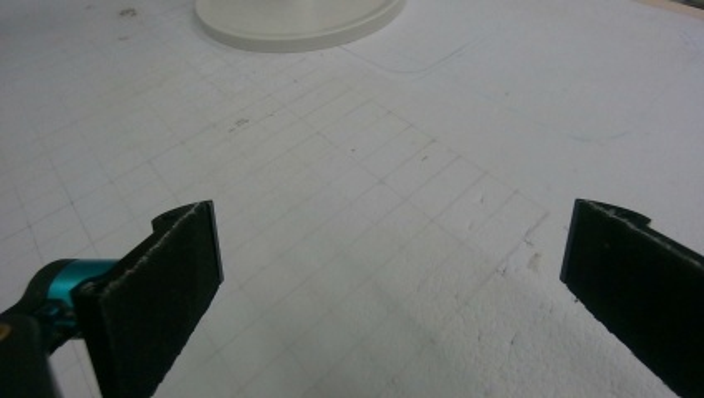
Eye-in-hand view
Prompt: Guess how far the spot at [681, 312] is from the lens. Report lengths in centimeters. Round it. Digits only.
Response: 6

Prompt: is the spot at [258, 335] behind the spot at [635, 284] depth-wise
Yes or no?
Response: yes

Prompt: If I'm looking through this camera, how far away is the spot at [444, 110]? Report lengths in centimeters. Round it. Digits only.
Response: 25

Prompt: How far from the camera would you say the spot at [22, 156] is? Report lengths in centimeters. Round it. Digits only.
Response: 24

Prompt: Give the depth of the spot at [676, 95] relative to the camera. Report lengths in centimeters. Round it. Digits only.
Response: 24

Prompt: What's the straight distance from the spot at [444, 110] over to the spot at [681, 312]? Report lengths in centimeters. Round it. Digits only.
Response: 20

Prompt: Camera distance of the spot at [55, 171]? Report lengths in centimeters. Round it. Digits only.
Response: 23

